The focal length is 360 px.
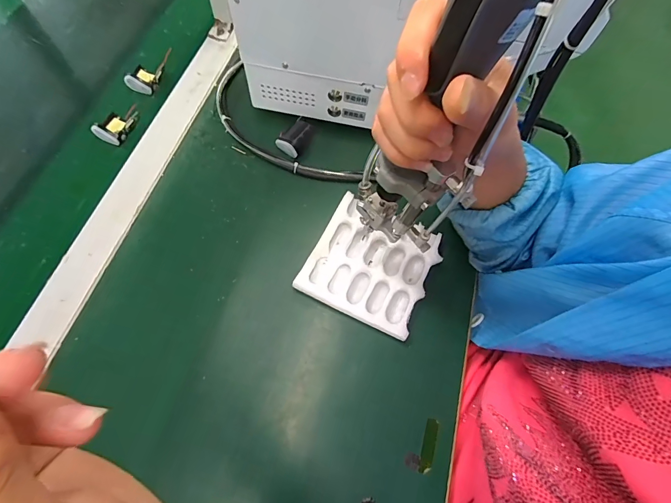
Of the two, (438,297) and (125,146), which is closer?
(438,297)

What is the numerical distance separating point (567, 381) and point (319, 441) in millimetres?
219

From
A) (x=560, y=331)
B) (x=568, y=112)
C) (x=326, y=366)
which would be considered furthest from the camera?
(x=568, y=112)

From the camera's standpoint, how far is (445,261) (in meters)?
0.42

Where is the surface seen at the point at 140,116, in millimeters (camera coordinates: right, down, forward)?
(-269, -187, 502)

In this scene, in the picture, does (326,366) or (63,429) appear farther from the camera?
(326,366)

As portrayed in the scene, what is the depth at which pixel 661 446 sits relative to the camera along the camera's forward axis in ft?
0.65

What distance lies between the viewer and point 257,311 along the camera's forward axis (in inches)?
15.40

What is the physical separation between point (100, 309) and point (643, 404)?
0.46 m

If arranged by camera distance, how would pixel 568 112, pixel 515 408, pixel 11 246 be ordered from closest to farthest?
pixel 515 408 < pixel 11 246 < pixel 568 112

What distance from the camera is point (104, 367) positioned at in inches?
13.30

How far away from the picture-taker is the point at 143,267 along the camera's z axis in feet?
1.33

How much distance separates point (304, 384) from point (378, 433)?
85 mm

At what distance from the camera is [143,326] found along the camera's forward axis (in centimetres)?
37.0

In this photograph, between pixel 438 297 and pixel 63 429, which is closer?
pixel 63 429

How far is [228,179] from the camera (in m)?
0.46

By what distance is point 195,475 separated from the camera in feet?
1.03

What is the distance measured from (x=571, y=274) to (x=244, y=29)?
1.296 ft

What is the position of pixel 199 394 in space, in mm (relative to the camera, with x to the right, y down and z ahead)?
(-131, 138, 350)

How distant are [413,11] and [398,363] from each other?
0.993ft

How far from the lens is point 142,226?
0.43 metres

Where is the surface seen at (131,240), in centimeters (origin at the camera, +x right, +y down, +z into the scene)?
(-23.9, -1.3, 42.4)
